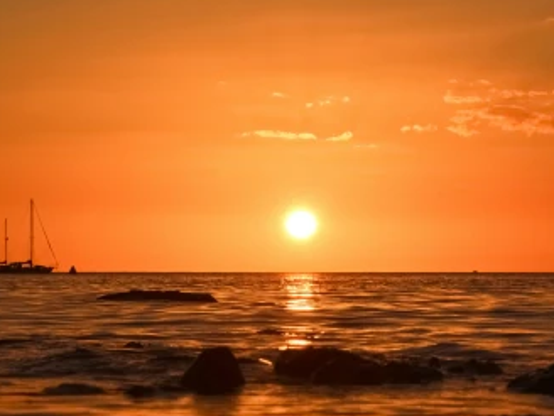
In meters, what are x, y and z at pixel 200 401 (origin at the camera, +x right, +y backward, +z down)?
(-1.53, -23.87, 3.87)

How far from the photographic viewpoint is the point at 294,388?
2671 cm

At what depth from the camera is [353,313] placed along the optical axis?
6615 centimetres

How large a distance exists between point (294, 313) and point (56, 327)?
18336 mm

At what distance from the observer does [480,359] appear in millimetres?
34090

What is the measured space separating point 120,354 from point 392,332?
15757 millimetres

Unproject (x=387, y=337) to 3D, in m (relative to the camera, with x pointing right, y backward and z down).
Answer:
(4.17, -44.73, 4.87)

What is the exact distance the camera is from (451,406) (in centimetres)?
2264

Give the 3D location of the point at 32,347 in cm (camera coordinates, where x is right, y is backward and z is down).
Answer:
(-776, -3807, 444)

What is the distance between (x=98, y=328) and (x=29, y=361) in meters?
17.5

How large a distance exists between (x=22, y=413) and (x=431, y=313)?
45944 millimetres

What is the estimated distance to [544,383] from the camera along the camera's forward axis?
2560cm

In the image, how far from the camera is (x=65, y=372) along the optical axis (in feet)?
97.9

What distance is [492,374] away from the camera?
1159 inches

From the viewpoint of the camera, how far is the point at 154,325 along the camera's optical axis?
53213 mm

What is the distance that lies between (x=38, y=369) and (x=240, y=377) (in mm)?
6553

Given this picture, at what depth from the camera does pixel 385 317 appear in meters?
61.7
